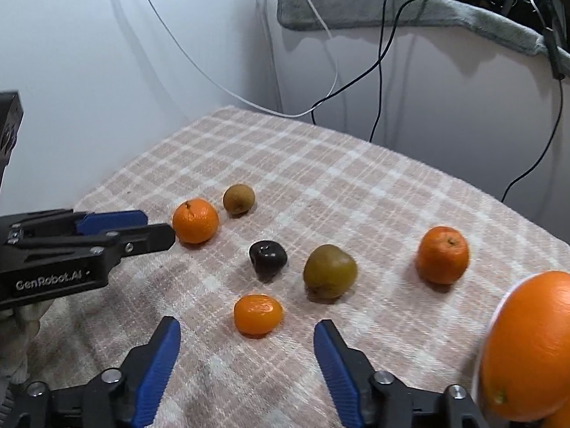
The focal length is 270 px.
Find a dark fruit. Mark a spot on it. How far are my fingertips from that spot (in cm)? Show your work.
Where the fingertips would meet: pixel (247, 328), depth ≈ 12.9 cm
Dark fruit: pixel (268, 255), depth ≈ 17.5 cm
Forward = object depth − fingertip depth = 17.5 − 12.9 = 4.6 cm
Right of the fingertips ≈ 1.4 cm
Down from the fingertips ≈ -3.5 cm
Distance = √(forward² + right² + down²) = √(4.6² + 1.4² + (-3.5)²) = 5.9 cm
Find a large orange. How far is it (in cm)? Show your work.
Location: (194, 221)
Edge pixels: (185, 201), (205, 241)
Apparent span = √((205 − 185)² + (241 − 201)²) = 45 px
True span ≈ 3.5 cm
Distance = focal length × true span ÷ apparent span = 270 × 3.5 ÷ 45 = 21.0 cm
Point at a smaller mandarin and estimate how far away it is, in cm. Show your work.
Location: (258, 315)
Edge pixels: (233, 315), (283, 315)
Apparent span = 283 − 233 = 50 px
True span ≈ 2.8 cm
Distance = focal length × true span ÷ apparent span = 270 × 2.8 ÷ 50 = 15.1 cm
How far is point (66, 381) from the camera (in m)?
0.154
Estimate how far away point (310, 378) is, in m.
0.135
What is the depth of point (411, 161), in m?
0.234
